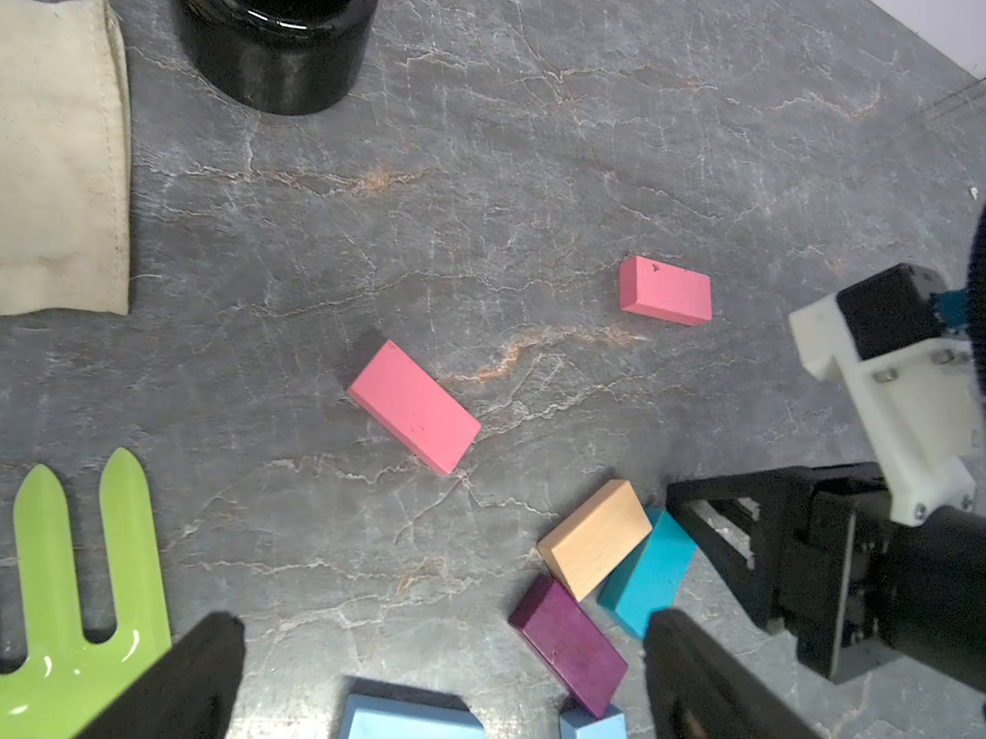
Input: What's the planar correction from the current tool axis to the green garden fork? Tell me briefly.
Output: Move 14.1cm left and 8.2cm down.
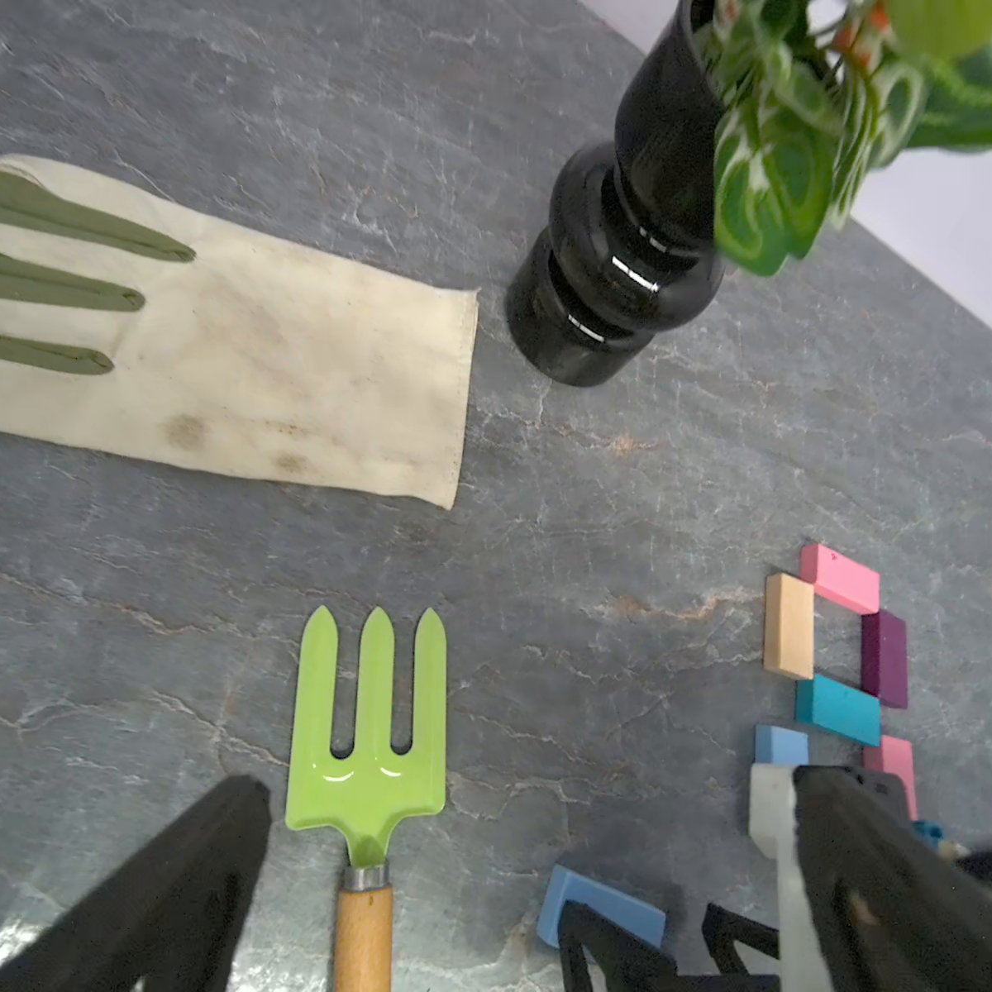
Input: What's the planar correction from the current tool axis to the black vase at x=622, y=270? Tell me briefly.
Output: Move 5.2cm right and 5.3cm up.
